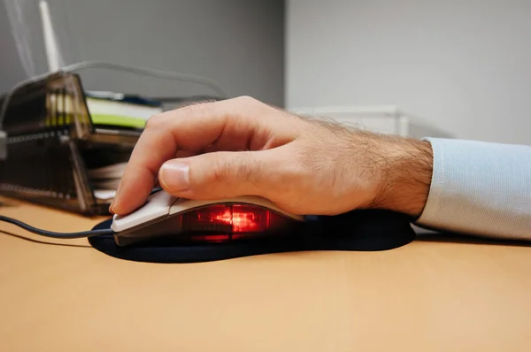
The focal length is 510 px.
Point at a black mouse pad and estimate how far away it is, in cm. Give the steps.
Pixel: (290, 242)
Opposite edges: (91, 245), (412, 229)
Span in pixels = sqrt((412 - 91)^2 + (245 - 229)^2) = 321 px
Actual span: about 19.8 cm
Depth = focal length * actual span / span in pixels = 510 * 19.8 / 321 = 31.5 cm
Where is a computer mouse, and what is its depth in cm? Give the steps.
Pixel: (201, 220)
Opposite edges: (111, 225), (303, 217)
Span in pixels = sqrt((303 - 111)^2 + (225 - 217)^2) = 192 px
Actual span: about 11.4 cm
Depth = focal length * actual span / span in pixels = 510 * 11.4 / 192 = 30.3 cm
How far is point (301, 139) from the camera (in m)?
0.309
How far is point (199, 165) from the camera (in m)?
0.288
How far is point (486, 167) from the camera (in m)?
0.323
